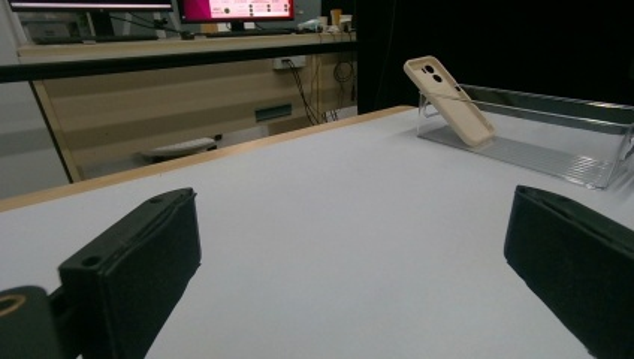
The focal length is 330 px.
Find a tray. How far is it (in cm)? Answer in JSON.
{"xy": [564, 138], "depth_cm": 38.8}
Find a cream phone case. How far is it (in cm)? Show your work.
Position in the image: (425, 71)
Edge pixels: (414, 58), (485, 142)
Apparent span = √((485 - 414)² + (142 - 58)²) = 110 px
Actual span ≈ 17.5 cm
Depth = focal length · actual span / apparent span = 330 · 17.5 / 110 = 52.5 cm
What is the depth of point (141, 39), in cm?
142.0
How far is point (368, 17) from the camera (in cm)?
147.6
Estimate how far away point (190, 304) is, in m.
0.223
